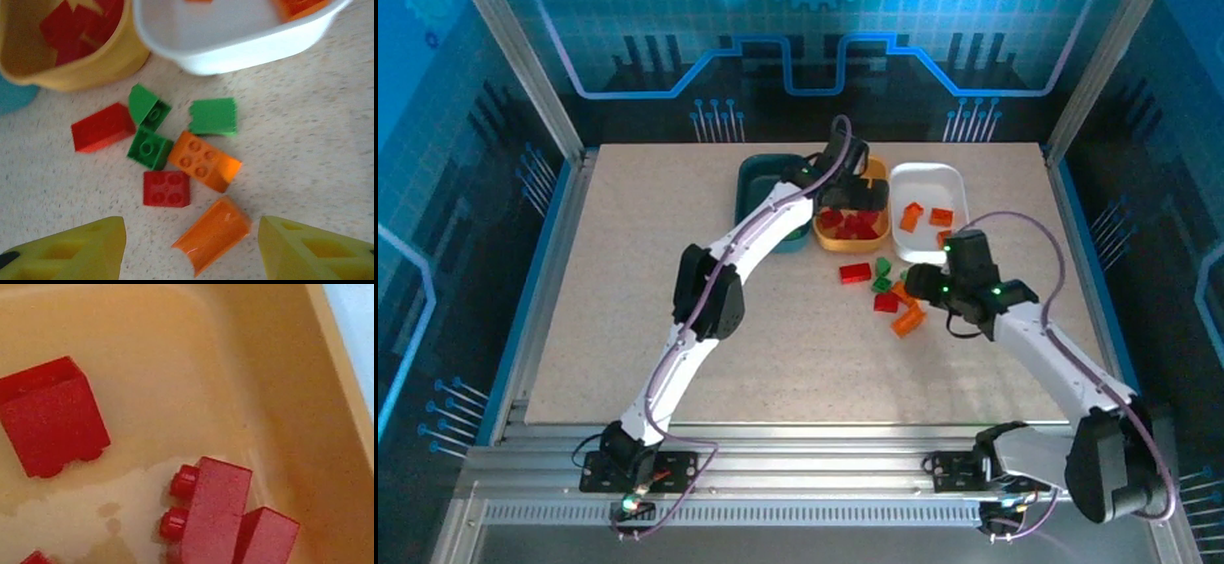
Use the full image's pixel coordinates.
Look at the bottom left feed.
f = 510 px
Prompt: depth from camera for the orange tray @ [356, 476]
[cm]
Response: The camera is 15.9cm from the orange tray @ [356, 476].

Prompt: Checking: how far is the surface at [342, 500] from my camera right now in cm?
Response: It's 16.9cm away.

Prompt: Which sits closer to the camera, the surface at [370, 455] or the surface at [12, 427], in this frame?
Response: The nearer one is the surface at [370, 455].

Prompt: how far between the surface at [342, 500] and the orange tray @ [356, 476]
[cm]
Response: roughly 1.4cm

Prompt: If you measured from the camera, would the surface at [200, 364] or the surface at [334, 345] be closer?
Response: The surface at [334, 345] is nearer the lens.

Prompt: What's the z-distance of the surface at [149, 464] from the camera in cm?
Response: 20.4cm.

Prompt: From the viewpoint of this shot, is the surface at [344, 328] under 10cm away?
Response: no

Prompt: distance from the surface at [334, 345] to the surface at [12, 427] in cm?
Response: 11.1cm or so.

